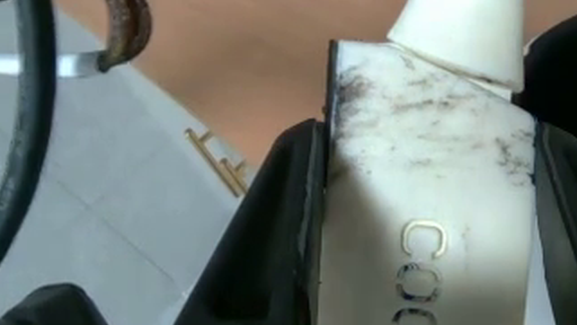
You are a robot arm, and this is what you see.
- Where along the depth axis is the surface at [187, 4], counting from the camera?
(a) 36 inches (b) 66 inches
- (a) 36 inches
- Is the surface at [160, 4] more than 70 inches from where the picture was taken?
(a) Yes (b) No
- (b) No
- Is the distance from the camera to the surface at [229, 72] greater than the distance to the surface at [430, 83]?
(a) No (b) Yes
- (b) Yes
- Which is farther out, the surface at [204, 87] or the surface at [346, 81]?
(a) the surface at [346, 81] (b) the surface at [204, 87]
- (b) the surface at [204, 87]
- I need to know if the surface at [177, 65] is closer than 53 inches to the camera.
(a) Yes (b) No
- (a) Yes
